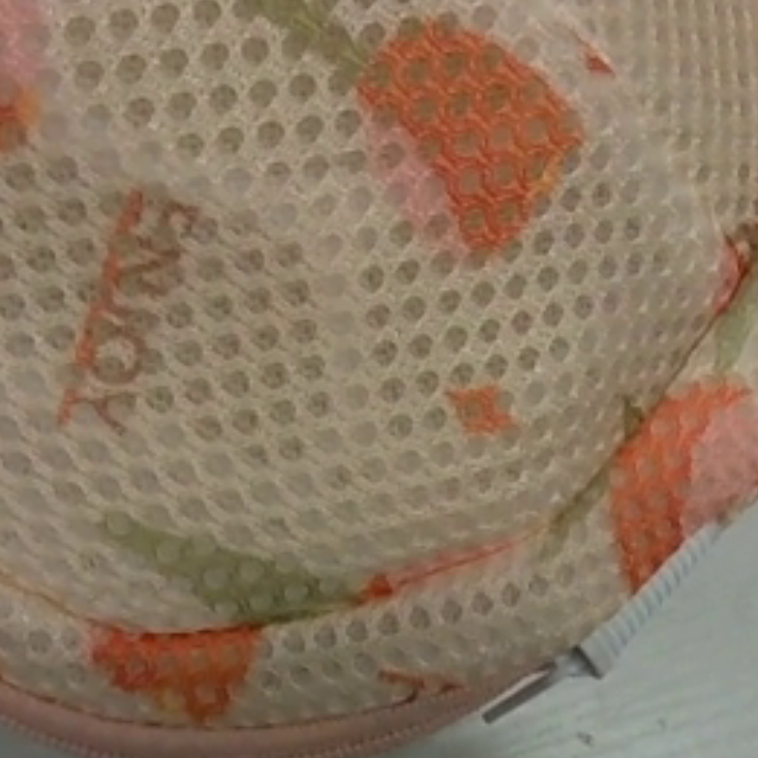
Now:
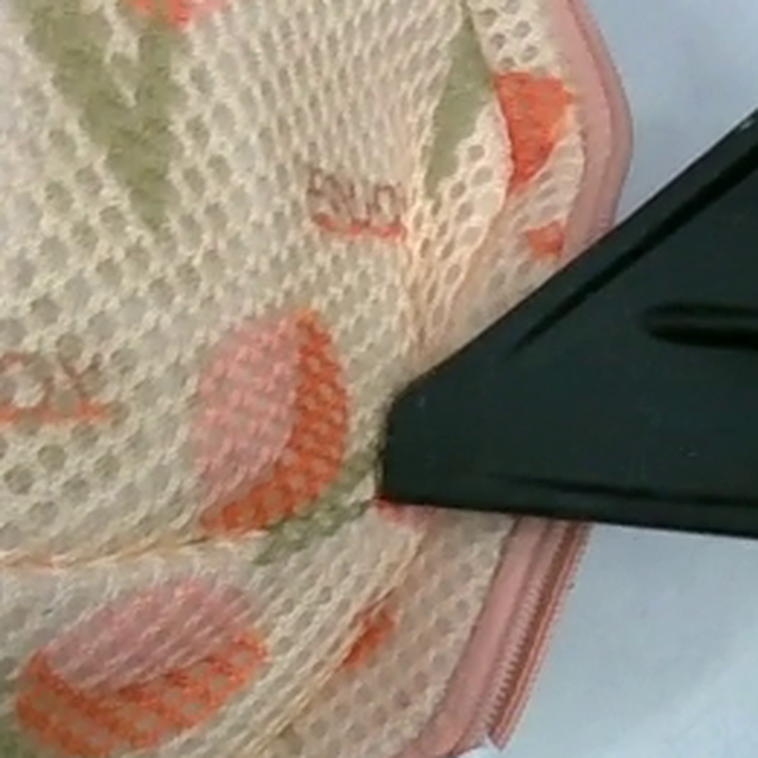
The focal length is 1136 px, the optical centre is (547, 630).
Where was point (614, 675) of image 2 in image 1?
out of view
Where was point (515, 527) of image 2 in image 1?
moved
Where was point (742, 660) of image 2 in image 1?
out of view
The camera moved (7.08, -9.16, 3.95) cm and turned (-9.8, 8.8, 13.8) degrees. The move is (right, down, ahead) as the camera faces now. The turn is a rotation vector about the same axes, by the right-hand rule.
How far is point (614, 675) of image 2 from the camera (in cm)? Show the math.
Match in image 1: out of view, so can't triangulate
Depth: about 21.2 cm
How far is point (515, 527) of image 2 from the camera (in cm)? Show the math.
Match in image 1: it moved, so can't triangulate
Depth: about 14.3 cm
